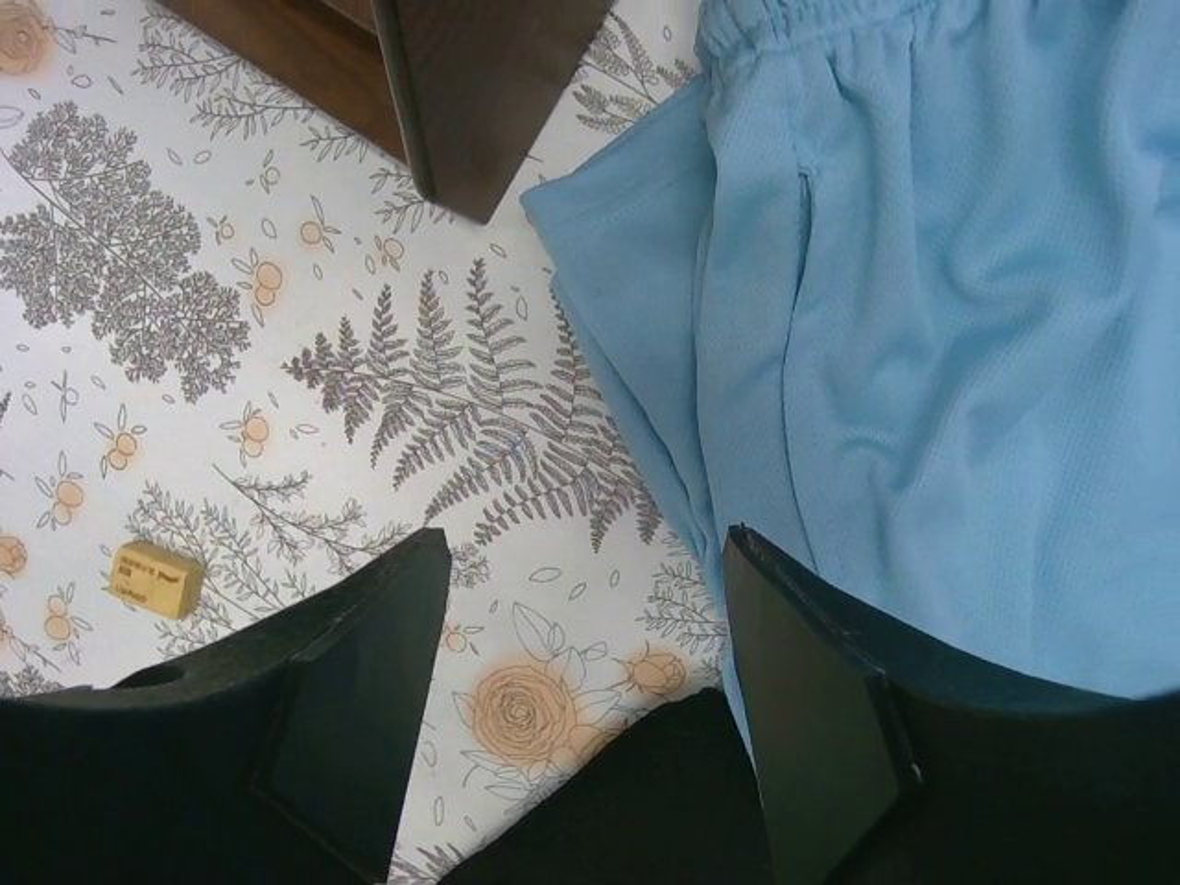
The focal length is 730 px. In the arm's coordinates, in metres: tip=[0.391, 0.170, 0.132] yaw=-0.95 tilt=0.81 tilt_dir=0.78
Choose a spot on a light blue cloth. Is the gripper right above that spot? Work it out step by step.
Light blue cloth: pixel (871, 275)
Where the gripper would land: (638, 480)
Offset right in the image: about 0.070 m
Offset up in the image: about 0.065 m
Image right, in the arm's axes = (cos(yaw), sin(yaw)) = (cos(-0.95), sin(-0.95)) = (0.582, -0.813)
Image up, in the arm's axes = (-sin(yaw), cos(yaw)) = (0.813, 0.582)
Move = offset right * image right + offset up * image up = 0.070 * (0.582, -0.813) + 0.065 * (0.813, 0.582) = (0.094, -0.019) m
New position = tip + move = (0.391, 0.170) + (0.094, -0.019) = (0.485, 0.151) m
Length of the move = sqrt(0.094^2 + (-0.019)^2) = 0.096 m
Lined up (within 0.02 m)? 0.096 >= 0.02, so no
